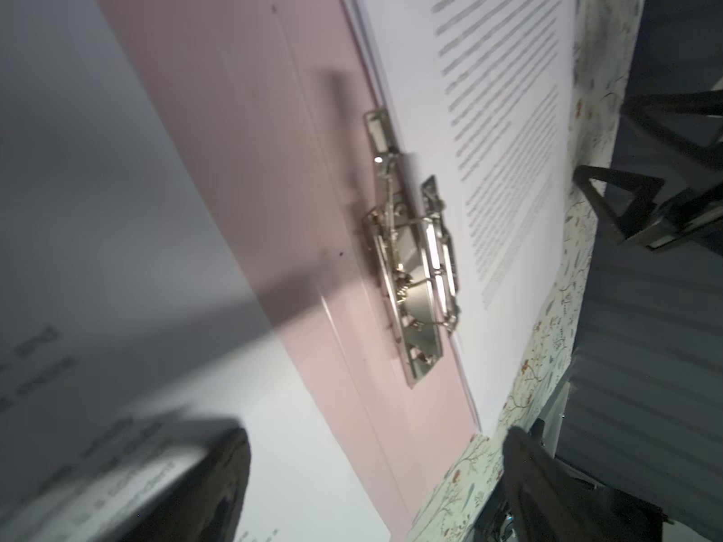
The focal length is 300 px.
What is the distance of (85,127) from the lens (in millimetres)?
61

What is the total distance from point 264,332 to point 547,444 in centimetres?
65.5

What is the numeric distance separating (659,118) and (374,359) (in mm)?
258

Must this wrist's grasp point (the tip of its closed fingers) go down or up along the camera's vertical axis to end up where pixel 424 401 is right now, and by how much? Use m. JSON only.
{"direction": "down", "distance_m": 0.020}

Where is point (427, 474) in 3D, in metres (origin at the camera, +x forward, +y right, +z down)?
(0.200, 0.044, 0.127)

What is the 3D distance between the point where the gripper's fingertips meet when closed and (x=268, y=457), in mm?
41

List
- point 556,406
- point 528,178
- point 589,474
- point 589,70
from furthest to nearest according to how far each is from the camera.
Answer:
point 589,474 → point 556,406 → point 589,70 → point 528,178

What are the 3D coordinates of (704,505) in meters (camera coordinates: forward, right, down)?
(0.494, 0.589, 0.376)

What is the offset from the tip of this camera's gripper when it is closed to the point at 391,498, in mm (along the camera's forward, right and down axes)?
(78, 14, 70)

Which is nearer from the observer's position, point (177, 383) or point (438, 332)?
point (177, 383)

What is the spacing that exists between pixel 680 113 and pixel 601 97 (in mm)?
140

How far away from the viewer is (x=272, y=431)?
0.108m

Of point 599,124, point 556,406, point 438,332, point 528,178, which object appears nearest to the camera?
point 438,332

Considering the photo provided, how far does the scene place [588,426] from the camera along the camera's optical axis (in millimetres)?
604

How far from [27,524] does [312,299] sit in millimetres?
79

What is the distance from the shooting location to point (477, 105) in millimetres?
143

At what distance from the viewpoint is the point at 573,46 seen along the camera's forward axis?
22.5 centimetres

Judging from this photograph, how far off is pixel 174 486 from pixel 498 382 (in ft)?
0.797

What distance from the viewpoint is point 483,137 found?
0.155 m

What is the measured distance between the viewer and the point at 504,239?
20.5 cm

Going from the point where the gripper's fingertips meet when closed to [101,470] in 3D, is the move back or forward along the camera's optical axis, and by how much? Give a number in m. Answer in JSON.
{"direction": "back", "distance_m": 0.017}

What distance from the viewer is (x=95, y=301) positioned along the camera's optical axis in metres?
0.069

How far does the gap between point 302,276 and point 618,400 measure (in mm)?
713

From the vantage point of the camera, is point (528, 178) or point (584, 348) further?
point (584, 348)

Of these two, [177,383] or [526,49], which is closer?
[177,383]

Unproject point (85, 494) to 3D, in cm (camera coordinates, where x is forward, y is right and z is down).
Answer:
(7.5, -6.6, 5.0)

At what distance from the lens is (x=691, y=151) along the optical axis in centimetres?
18.5
